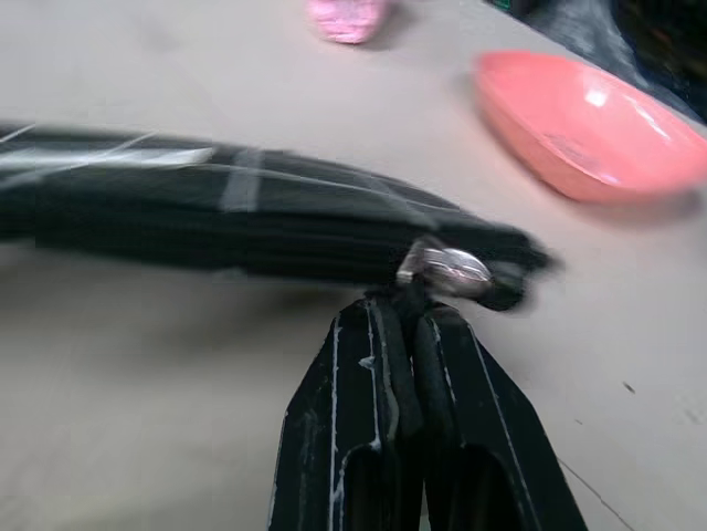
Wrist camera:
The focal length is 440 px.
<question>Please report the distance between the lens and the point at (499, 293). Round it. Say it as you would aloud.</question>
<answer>nine centimetres</answer>
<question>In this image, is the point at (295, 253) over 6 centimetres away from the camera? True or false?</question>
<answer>true</answer>
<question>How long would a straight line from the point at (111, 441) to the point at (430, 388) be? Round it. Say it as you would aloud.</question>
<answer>ten centimetres</answer>
